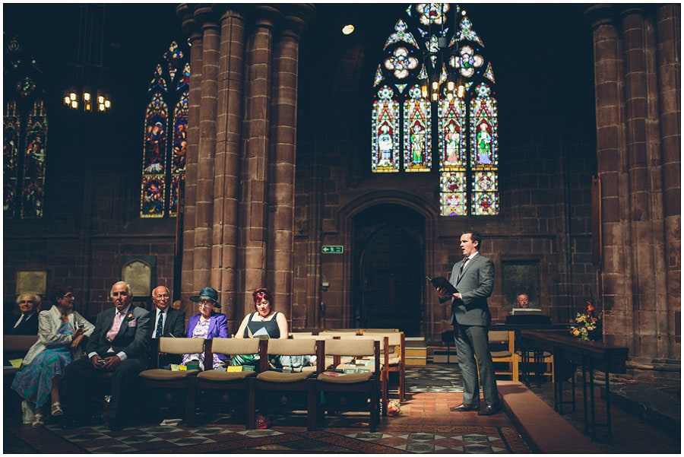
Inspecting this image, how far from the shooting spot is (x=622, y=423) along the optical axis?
6086mm

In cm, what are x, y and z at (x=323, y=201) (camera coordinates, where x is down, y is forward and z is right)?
(-67, 1619, -45)

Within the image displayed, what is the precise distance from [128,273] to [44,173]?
366 centimetres

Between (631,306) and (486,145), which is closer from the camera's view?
(631,306)

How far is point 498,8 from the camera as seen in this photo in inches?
632

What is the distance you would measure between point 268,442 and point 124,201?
12.8m

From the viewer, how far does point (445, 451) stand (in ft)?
16.6

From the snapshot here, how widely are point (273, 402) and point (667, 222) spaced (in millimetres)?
5845

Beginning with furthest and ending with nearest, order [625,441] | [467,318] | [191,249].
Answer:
[191,249] → [467,318] → [625,441]

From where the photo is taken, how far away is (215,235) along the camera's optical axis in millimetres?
10031

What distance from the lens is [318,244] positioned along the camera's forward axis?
52.3 feet

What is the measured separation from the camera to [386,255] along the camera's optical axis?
16.5 metres

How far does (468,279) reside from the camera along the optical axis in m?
6.42

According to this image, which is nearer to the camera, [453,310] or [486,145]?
[453,310]

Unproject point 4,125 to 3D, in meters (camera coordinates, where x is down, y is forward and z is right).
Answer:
(-2.77, 17.81, -9.04)

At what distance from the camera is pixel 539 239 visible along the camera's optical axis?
15.4 metres

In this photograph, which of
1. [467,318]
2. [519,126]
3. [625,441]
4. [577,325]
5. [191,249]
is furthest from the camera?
[519,126]

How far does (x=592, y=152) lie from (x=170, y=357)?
11660 mm

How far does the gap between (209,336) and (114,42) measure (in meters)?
12.2

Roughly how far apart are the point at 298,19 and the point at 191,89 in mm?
2088

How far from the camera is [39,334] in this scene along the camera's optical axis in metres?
6.90

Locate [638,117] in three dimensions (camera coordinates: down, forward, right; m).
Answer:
(-1.53, 9.16, 4.09)

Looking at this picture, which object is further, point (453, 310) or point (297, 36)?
point (297, 36)
